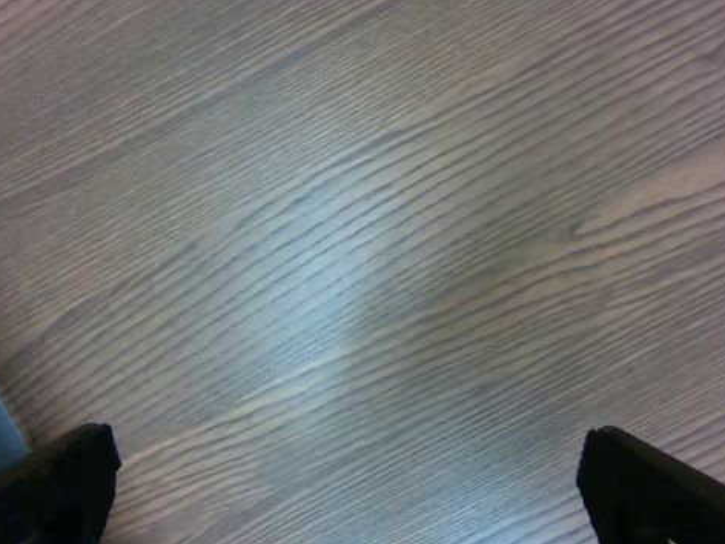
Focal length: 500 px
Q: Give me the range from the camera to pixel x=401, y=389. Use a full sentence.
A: Pixel x=401, y=389 lies at roughly 0.361 m from the camera.
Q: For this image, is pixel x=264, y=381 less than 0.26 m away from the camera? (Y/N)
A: N.
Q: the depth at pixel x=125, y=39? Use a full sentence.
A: Relative to the camera, pixel x=125, y=39 sits at a depth of 0.363 m.
